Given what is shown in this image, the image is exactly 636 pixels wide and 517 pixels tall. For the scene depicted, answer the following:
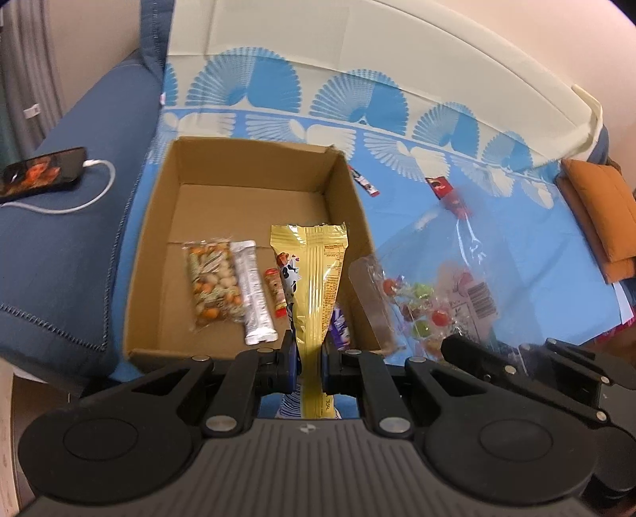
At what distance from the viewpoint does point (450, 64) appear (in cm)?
59.9

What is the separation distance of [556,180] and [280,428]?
4.754ft

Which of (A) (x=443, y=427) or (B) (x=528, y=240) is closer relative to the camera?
(A) (x=443, y=427)

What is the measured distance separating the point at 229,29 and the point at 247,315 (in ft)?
1.976

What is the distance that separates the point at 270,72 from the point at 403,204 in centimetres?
42.3

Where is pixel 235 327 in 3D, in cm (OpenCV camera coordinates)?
(-9.6, 7.9, 36.6)

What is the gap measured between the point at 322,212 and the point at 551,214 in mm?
888

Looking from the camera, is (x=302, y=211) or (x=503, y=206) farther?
(x=503, y=206)

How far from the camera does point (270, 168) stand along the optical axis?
1.570 feet

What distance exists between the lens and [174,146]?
39.7cm

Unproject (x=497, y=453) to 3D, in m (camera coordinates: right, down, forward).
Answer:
(0.038, 0.038, 0.042)

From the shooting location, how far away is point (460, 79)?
2.074 feet

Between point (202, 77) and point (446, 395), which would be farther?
point (202, 77)

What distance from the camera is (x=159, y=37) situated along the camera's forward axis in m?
0.446

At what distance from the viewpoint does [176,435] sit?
5.2 cm

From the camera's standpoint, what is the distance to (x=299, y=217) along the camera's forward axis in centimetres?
49.6

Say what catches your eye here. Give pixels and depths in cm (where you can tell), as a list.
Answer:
- yellow snack packet [316, 286]: 13.5 cm
- silver stick pack [254, 294]: 39.1 cm
- charging cable [112, 176]
- purple wrapper [340, 330]: 36.8 cm
- small red snack [276, 292]
- open cardboard box [254, 159]: 45.8 cm

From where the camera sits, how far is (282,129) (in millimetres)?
625
